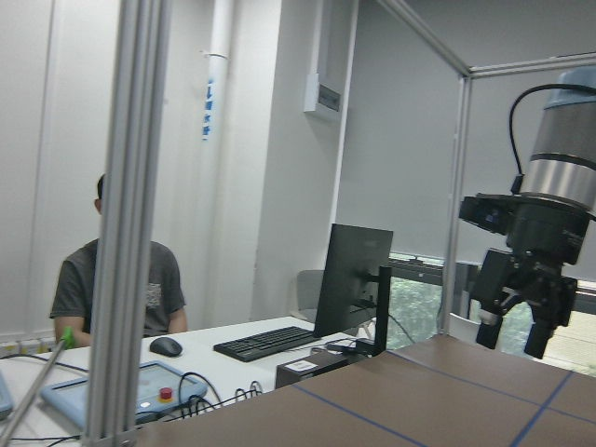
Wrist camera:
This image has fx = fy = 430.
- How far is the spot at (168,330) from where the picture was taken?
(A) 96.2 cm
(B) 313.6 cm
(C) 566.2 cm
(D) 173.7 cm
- D
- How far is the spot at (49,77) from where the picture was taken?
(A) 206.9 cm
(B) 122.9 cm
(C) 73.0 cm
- A
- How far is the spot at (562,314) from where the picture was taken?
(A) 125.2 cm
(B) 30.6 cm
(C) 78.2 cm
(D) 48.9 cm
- D
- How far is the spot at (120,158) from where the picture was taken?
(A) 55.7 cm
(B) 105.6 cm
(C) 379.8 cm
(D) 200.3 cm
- A
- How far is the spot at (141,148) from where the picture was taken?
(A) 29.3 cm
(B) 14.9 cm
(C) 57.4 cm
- C
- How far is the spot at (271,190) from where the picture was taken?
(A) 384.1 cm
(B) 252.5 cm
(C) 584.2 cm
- B
